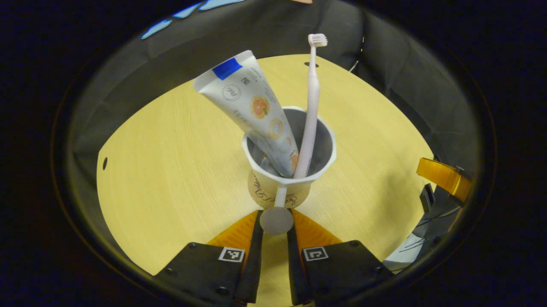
* **the pale yellow wood-grain counter located at (171, 170) compared to point (191, 108), nearer:** the pale yellow wood-grain counter located at (171, 170)
* **point (171, 223) vs point (371, 112) nearer:** point (171, 223)
* **straight-line distance the pale yellow wood-grain counter located at (171, 170) to point (295, 73):** 45.6cm
* **camera depth of point (246, 211):** 18.6cm
* **distance from point (371, 112) to point (255, 238):** 38.0cm
* **distance camera to point (295, 73):** 35.9cm
